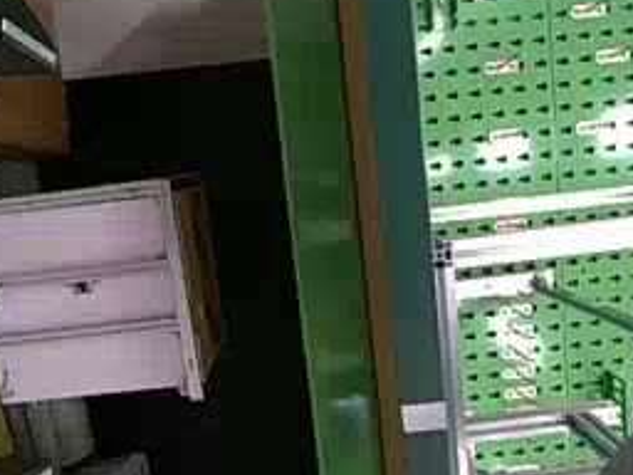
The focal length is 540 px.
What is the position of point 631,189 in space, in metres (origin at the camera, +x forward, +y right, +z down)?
(0.781, 0.456, -0.069)

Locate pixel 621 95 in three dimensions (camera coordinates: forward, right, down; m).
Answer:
(1.215, 0.682, -0.317)

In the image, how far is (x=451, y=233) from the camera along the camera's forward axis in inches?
48.00

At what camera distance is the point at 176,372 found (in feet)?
2.851

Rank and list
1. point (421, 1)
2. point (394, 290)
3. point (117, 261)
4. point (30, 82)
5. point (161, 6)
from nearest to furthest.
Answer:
point (394, 290), point (117, 261), point (30, 82), point (421, 1), point (161, 6)

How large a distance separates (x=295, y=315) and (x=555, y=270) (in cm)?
61.5

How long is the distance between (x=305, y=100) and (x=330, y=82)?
25mm

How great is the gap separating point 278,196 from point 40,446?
30.04 inches

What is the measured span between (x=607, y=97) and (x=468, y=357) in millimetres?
664

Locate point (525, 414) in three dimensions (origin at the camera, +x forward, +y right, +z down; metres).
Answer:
(0.547, 0.217, 0.184)

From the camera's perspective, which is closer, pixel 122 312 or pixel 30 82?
pixel 122 312

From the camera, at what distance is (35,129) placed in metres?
0.999

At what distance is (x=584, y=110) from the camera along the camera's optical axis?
1.215 metres

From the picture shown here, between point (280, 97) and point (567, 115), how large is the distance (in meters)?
0.973

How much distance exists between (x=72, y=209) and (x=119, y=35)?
63.8 cm

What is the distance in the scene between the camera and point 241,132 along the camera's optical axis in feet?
4.084

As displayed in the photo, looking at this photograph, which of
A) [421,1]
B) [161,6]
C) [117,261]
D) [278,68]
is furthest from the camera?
[161,6]

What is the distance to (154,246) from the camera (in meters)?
0.840

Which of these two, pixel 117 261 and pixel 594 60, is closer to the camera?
pixel 117 261

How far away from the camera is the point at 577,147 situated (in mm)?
1220

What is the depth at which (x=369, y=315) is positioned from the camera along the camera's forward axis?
47.7 centimetres

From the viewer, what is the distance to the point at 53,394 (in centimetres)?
86.3

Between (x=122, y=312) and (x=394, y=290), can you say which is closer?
(x=394, y=290)
